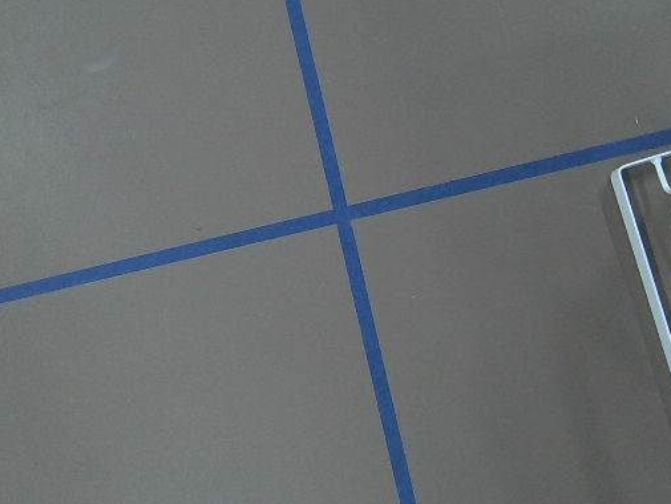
- camera-to-surface at <583, 428> distance: 391 mm
- the surface at <362, 25> camera distance: 424 mm
- the surface at <312, 213> / the surface at <459, 166> distance: 103 mm
